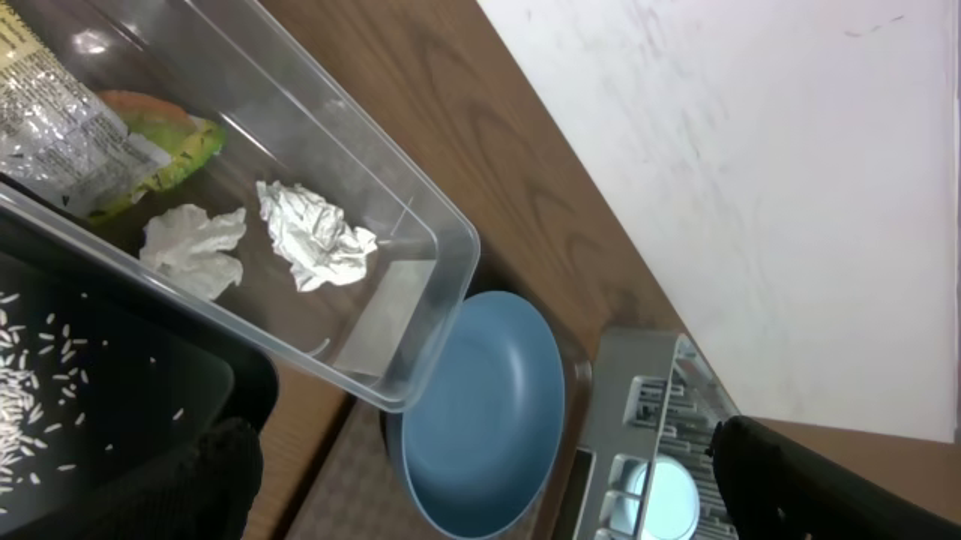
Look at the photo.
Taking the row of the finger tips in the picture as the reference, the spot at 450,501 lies below it.
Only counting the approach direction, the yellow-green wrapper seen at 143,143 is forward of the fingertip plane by 0.177 m.
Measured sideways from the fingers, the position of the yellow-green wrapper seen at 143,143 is 0.172 m to the left.
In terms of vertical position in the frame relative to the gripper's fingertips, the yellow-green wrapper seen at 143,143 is further up.
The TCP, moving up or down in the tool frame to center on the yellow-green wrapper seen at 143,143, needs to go 0.023 m up.
